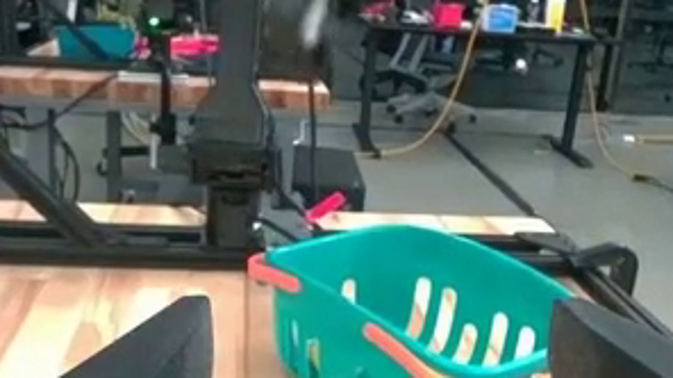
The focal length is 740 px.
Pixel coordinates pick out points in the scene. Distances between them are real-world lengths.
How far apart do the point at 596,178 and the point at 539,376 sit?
4.228m

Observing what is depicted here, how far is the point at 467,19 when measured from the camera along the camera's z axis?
14.847 ft

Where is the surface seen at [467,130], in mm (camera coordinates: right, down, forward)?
(919, -407, 5212)

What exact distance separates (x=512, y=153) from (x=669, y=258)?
5.514 ft

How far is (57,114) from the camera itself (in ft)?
5.668

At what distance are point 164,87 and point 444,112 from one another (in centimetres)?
358.4

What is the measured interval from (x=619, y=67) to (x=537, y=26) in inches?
34.21

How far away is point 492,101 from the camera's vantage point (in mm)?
5250

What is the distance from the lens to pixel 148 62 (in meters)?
1.850

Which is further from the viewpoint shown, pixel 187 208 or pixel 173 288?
pixel 187 208

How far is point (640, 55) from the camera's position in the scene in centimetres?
505.8

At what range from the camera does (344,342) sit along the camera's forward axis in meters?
0.481

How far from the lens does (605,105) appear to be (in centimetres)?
516.4

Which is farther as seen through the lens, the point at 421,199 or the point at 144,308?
the point at 421,199

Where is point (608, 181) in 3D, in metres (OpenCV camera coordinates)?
(1.633, -0.047, 4.431)

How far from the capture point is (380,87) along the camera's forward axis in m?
5.142

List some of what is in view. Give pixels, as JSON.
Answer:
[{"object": "basket", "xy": [417, 342]}]
